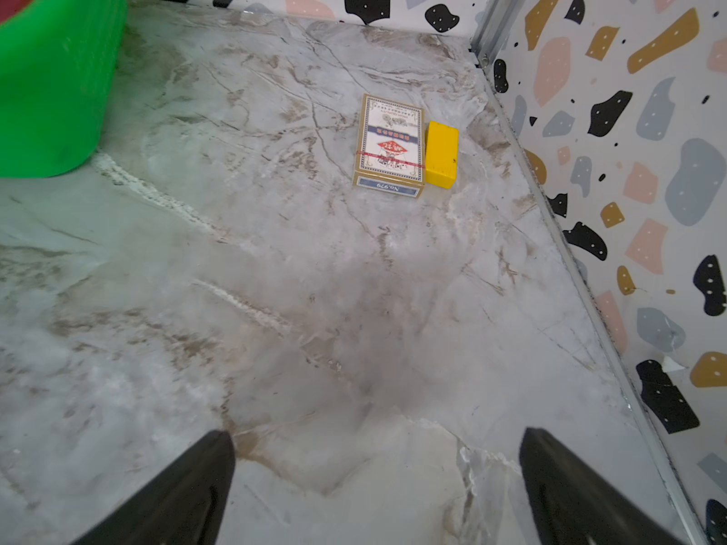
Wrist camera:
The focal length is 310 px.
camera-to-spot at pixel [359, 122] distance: 0.290 meters
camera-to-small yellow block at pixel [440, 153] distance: 0.272 meters
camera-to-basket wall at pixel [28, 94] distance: 0.168 meters
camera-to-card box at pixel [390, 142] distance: 0.260 meters
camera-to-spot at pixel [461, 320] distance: 0.228 meters
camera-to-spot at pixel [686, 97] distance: 0.230 meters
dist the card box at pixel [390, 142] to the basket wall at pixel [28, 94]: 0.219 meters
